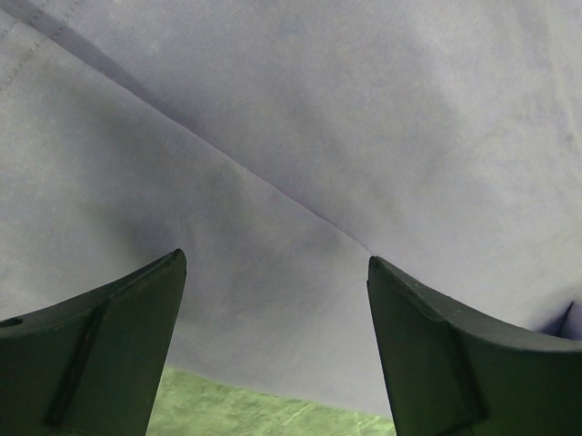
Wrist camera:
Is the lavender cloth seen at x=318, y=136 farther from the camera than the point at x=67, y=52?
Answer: yes
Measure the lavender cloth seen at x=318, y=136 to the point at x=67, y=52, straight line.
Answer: 0.100 m
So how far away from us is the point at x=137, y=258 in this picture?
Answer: 0.159 m
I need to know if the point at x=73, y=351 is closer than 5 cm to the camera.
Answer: no
